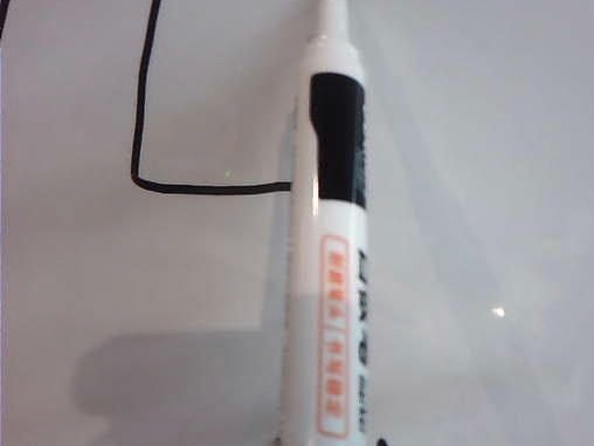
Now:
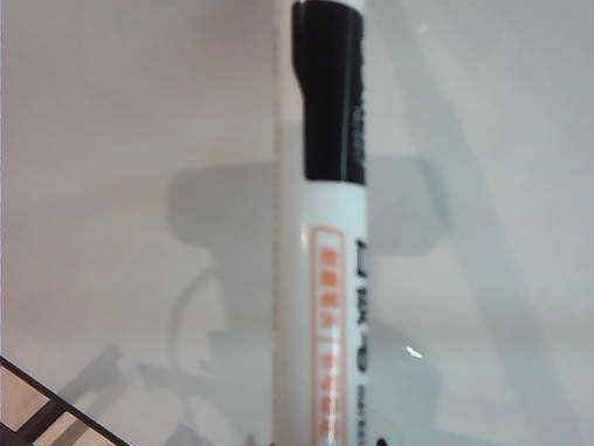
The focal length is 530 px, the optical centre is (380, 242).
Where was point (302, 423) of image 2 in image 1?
moved
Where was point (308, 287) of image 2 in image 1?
moved
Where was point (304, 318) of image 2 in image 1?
moved
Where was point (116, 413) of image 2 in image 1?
out of view
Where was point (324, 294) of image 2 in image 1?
moved
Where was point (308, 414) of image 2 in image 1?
moved
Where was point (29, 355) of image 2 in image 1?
out of view
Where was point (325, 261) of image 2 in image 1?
moved
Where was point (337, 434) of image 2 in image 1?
moved
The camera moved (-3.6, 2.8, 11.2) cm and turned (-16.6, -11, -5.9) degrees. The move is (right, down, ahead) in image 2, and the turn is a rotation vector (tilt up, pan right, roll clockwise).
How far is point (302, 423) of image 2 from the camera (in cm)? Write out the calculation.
Same point in image 1: it moved, so can't triangulate
Depth ~ 8.3 cm
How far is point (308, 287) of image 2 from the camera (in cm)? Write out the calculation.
Same point in image 1: it moved, so can't triangulate
Depth ~ 8.4 cm
